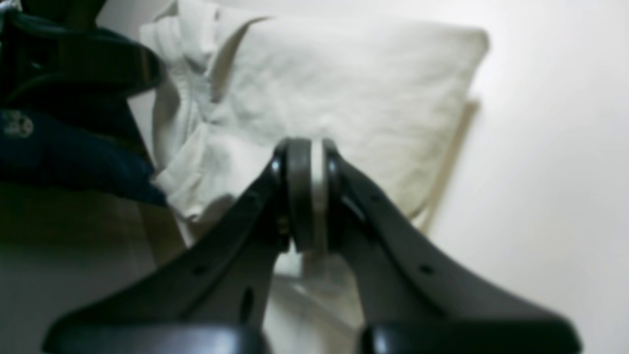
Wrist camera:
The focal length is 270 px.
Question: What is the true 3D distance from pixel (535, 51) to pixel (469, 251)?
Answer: 12.3 cm

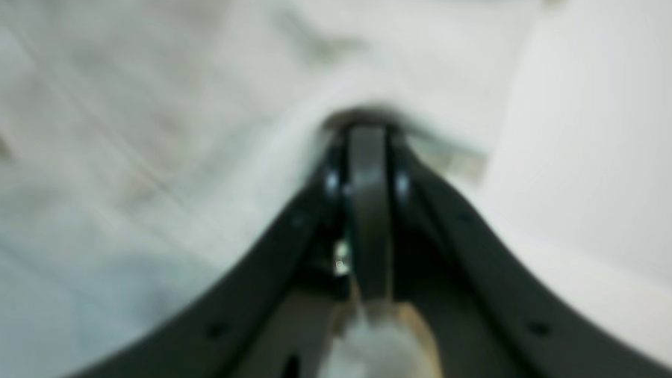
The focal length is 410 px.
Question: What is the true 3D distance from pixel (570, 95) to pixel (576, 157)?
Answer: 2.0 cm

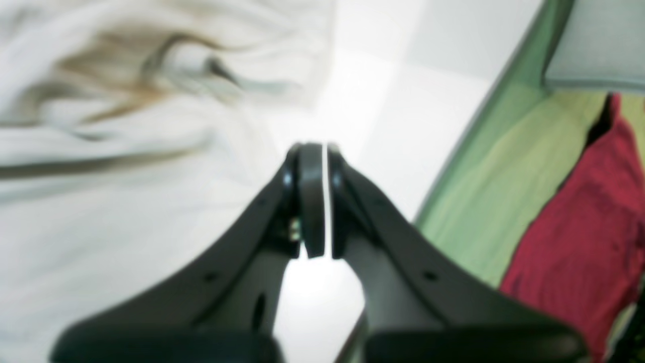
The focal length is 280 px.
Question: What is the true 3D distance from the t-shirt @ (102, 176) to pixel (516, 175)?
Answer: 39.0 cm

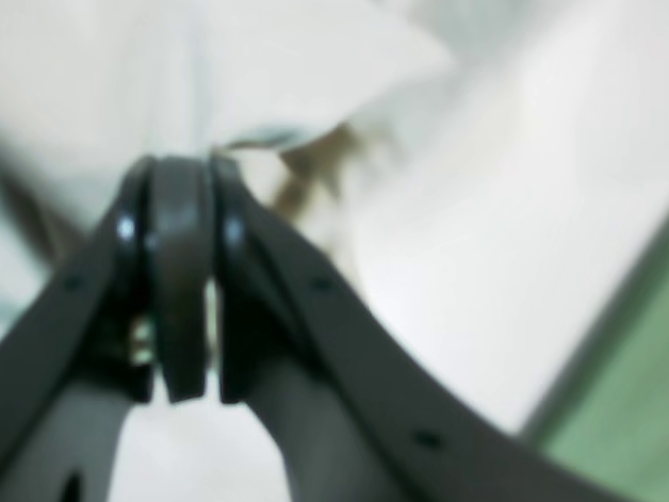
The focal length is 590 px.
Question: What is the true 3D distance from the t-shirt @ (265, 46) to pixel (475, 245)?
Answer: 11.9 cm

